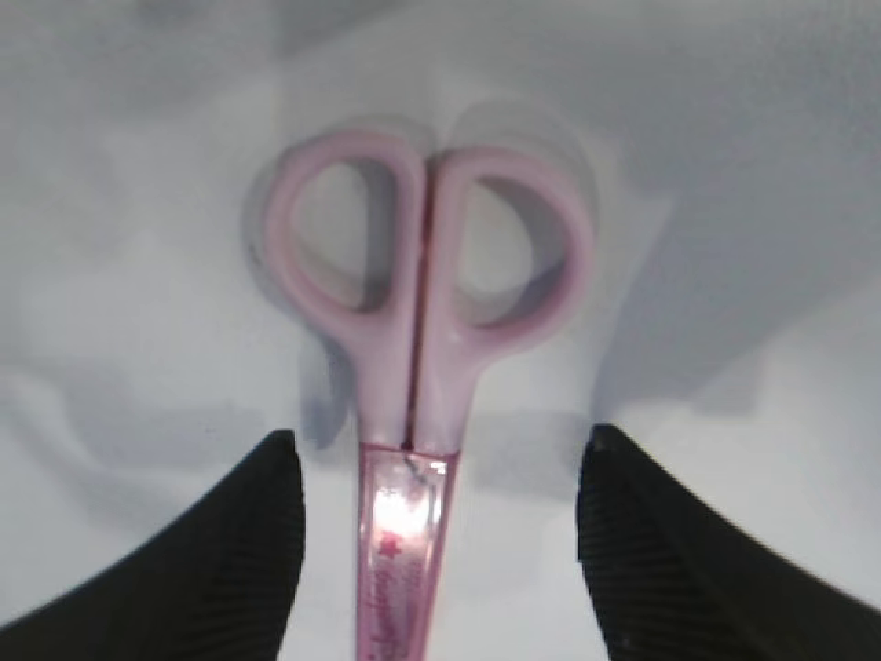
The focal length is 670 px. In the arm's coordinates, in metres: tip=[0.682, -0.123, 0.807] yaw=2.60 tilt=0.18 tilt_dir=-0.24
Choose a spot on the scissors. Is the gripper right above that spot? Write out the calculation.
Scissors: at (412, 365)
Where the gripper would land: (436, 447)
Error right in the picture ≈ -0.004 m
Error up in the picture ≈ 0.019 m
Picture right, in the arm's axes = (cos(yaw), sin(yaw)) = (cos(2.60), sin(2.60)) = (-0.857, 0.516)
Picture up, in the arm's axes = (-sin(yaw), cos(yaw)) = (-0.516, -0.857)
Move = error right × picture right + error up × picture up = -0.004 × (-0.857, 0.516) + 0.019 × (-0.516, -0.857) = (-0.006, -0.018) m
New position = tip + move = (0.682, -0.123) + (-0.006, -0.018) = (0.676, -0.141) m
Distance to move = √((-0.006)² + (-0.018)²) = 0.019 m
Lined up (within 0.02 m)? 0.019 < 0.02, so yes
